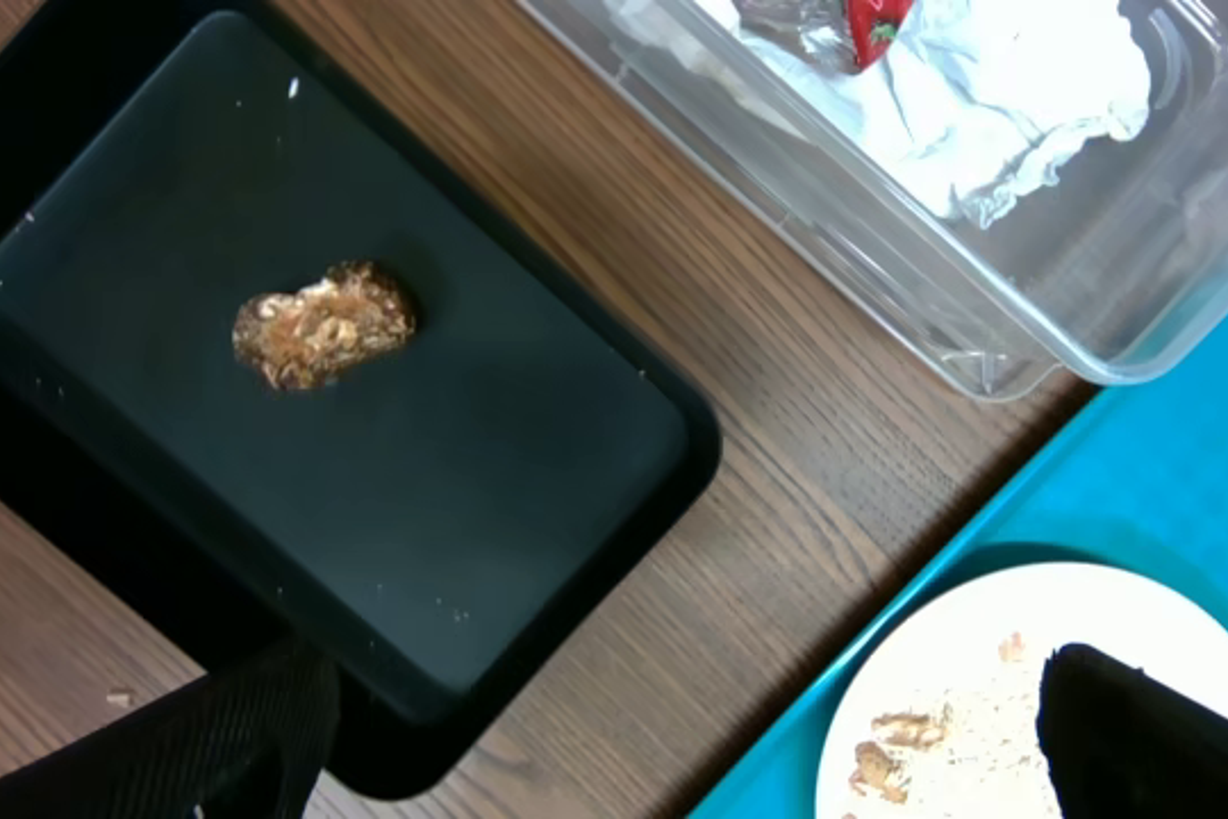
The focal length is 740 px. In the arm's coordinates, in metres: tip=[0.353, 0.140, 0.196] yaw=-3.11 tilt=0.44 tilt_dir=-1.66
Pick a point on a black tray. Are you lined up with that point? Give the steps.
Black tray: at (408, 515)
Going straight down, the gripper lands at: (658, 485)
Gap right in the image: about -0.100 m
Gap up in the image: about -0.014 m
Image right, in the arm's axes = (cos(yaw), sin(yaw)) = (cos(-3.11), sin(-3.11)) = (-1.000, -0.032)
Image up, in the arm's axes = (-sin(yaw), cos(yaw)) = (0.032, -1.000)
Move = gap right * image right + gap up * image up = -0.100 * (-1.000, -0.032) + (-0.014) * (0.032, -1.000) = (0.100, 0.017) m
Goal = tip + move = (0.353, 0.140) + (0.100, 0.017) = (0.453, 0.157) m
Distance to move = sqrt(0.100^2 + 0.017^2) = 0.101 m
Lined up (within 0.02 m)? 0.101 >= 0.02, so no
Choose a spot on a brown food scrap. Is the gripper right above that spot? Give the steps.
Brown food scrap: at (308, 333)
Going straight down, the gripper lands at: (658, 485)
Gap right in the image: about -0.131 m
Gap up in the image: about 0.057 m
Image right, in the arm's axes = (cos(yaw), sin(yaw)) = (cos(-3.11), sin(-3.11)) = (-1.000, -0.032)
Image up, in the arm's axes = (-sin(yaw), cos(yaw)) = (0.032, -1.000)
Move = gap right * image right + gap up * image up = -0.131 * (-1.000, -0.032) + 0.057 * (0.032, -1.000) = (0.133, -0.053) m
Goal = tip + move = (0.353, 0.140) + (0.133, -0.053) = (0.486, 0.087) m
Distance to move = sqrt(0.133^2 + (-0.053)^2) = 0.143 m
Lined up (within 0.02 m)? 0.143 >= 0.02, so no
